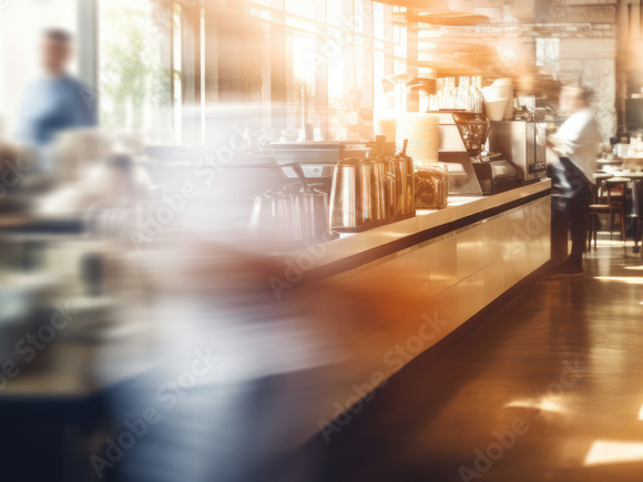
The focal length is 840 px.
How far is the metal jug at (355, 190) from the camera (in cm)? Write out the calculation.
Endpoints: (351, 158), (353, 231)
True size ~ 32.0 cm
Size in the image = sqrt((353 - 351)**2 + (231 - 158)**2) = 73 px
Depth = focal length * true size / size in the image = 840 * 32.0 / 73 = 368.2 cm
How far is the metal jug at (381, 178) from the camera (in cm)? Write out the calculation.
Endpoints: (379, 135), (385, 221)
True size ~ 40.3 cm
Size in the image = sqrt((385 - 379)**2 + (221 - 135)**2) = 86 px
Depth = focal length * true size / size in the image = 840 * 40.3 / 86 = 393.6 cm
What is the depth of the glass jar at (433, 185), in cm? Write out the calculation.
Endpoints: (434, 163), (434, 209)
True size ~ 25.8 cm
Size in the image = 209 - 163 = 46 px
Depth = focal length * true size / size in the image = 840 * 25.8 / 46 = 471.1 cm
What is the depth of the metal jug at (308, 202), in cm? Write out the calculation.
Endpoints: (296, 162), (310, 241)
True size ~ 29.6 cm
Size in the image = sqrt((310 - 296)**2 + (241 - 162)**2) = 80 px
Depth = focal length * true size / size in the image = 840 * 29.6 / 80 = 310.8 cm
